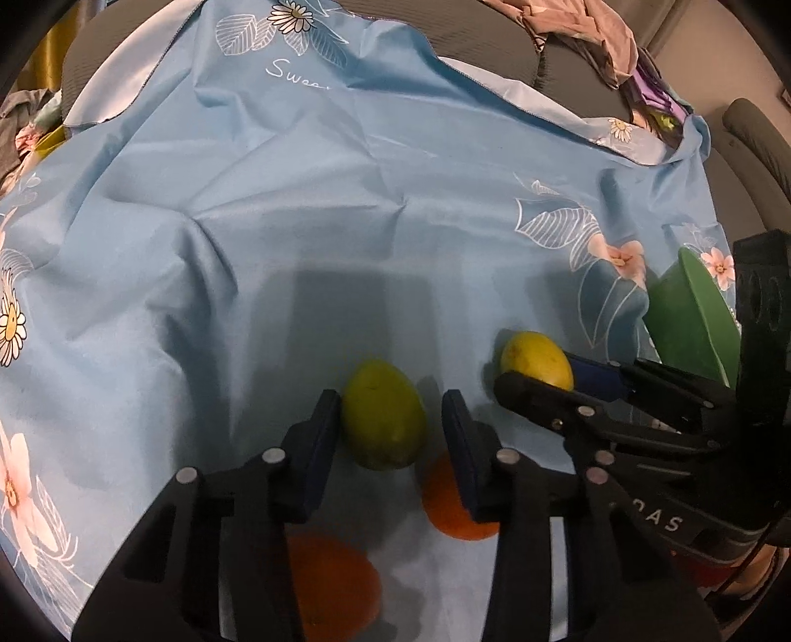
[request] The green fruit located at (383, 413) is the destination. Which way should the blue cloth located at (210, 257) be pushed: left or right?
[reply] Right
[request] Assess: is the green fruit located at (383, 413) too wide for a finger spread of 1 cm?
[reply] Yes
